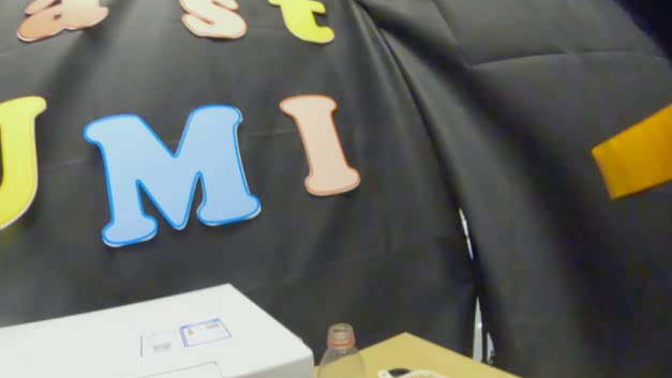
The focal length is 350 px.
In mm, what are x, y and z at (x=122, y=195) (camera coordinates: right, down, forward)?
(-428, 0, 601)

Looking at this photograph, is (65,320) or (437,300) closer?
(65,320)

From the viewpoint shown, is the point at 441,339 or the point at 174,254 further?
the point at 441,339

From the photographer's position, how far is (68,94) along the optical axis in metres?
0.576

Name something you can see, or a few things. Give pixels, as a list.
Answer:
- clear bottle (340,372)

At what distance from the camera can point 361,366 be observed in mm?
355

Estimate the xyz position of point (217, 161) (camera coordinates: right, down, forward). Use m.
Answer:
(-0.267, -0.078, 0.753)

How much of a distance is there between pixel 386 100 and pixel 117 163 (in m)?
0.818

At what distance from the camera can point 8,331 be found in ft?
0.899

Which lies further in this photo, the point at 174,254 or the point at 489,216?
the point at 489,216

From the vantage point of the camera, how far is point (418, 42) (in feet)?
3.478

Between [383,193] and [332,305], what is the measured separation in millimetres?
380

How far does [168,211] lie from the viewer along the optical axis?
0.654 metres

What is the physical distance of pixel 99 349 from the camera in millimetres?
237

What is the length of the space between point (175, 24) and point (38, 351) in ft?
3.080

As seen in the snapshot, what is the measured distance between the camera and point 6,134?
466 mm

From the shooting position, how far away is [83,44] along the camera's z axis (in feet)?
2.034

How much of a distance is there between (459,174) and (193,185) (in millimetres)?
719
